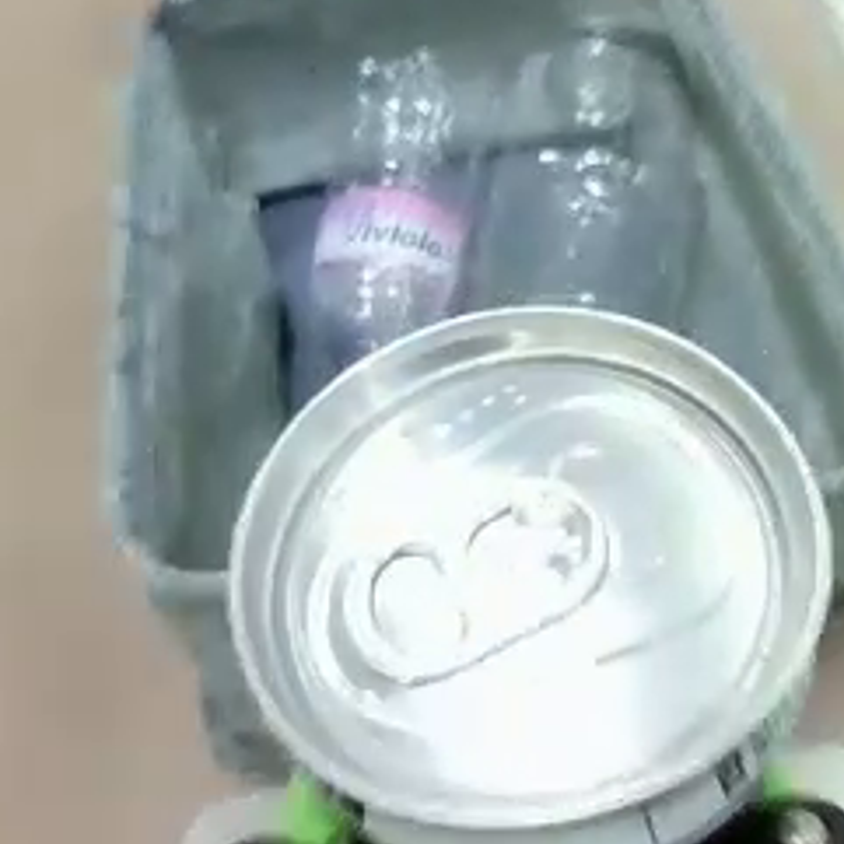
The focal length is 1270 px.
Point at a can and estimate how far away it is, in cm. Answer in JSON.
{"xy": [534, 555], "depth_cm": 11.0}
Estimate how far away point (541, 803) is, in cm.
9.7
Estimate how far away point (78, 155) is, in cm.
59.3
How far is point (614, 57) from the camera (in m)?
0.518
